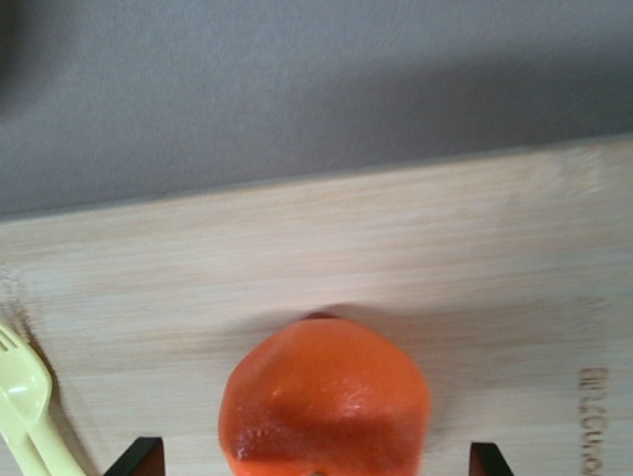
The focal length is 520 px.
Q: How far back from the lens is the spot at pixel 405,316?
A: 19.8 cm
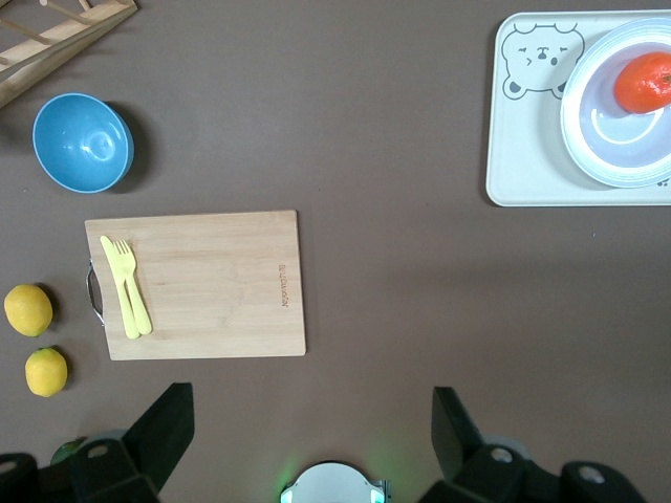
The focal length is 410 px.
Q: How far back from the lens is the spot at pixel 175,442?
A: 13.7 cm
